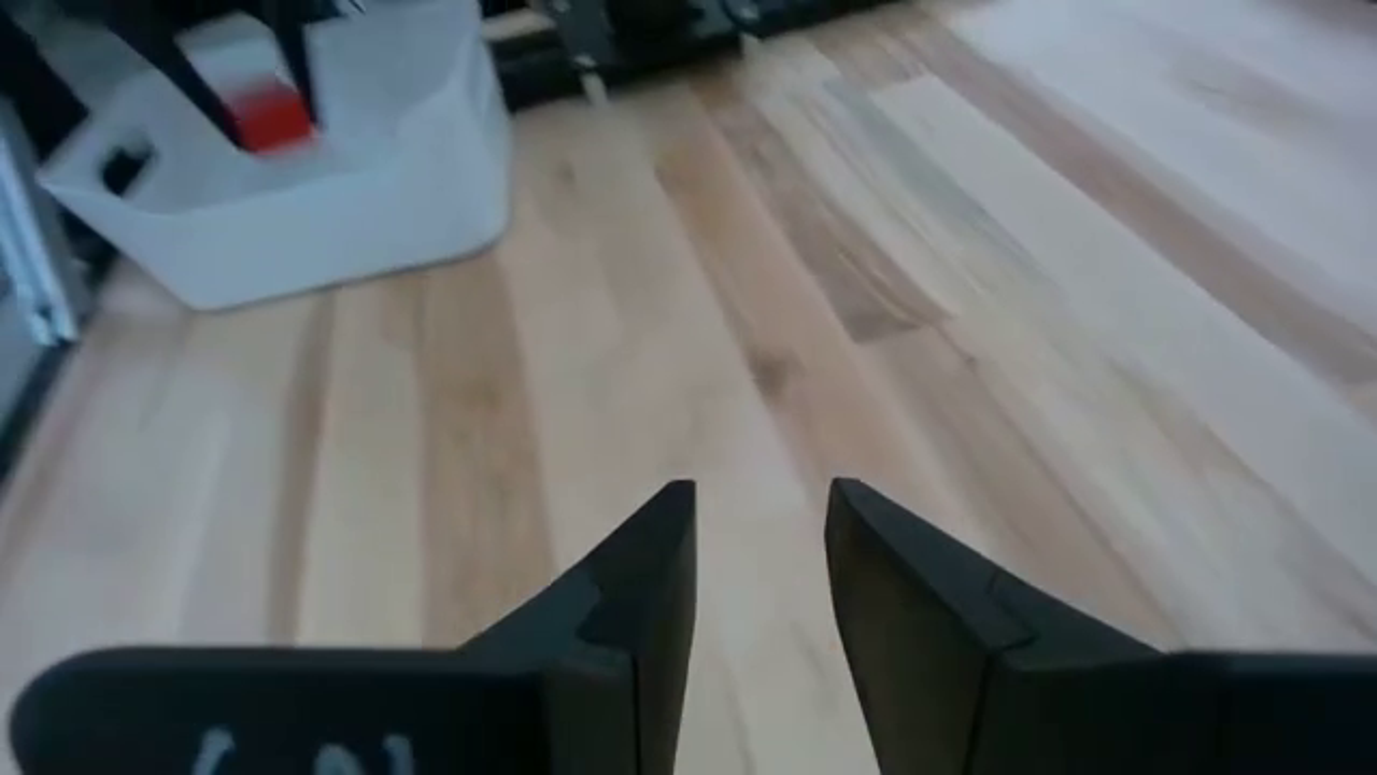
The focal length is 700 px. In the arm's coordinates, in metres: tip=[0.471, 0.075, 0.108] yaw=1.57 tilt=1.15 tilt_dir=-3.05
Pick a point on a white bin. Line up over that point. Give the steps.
White bin: at (250, 227)
Where the gripper would land: (821, 747)
Gap right in the picture ≈ -0.238 m
Gap up in the picture ≈ 0.223 m
Picture right, in the arm's axes = (cos(yaw), sin(yaw)) = (cos(1.57), sin(1.57)) = (0.001, 1.000)
Picture up, in the arm's axes = (-sin(yaw), cos(yaw)) = (-1.000, 0.001)
Move = gap right * picture right + gap up * picture up = -0.238 * (0.001, 1.000) + 0.223 * (-1.000, 0.001) = (-0.223, -0.238) m
Target = tip + move = (0.471, 0.075) + (-0.223, -0.238) = (0.248, -0.163) m
Length of the move = sqrt((-0.223)^2 + (-0.238)^2) = 0.326 m
Lined up before the move (within 0.02 m)? 0.326 >= 0.02, so no
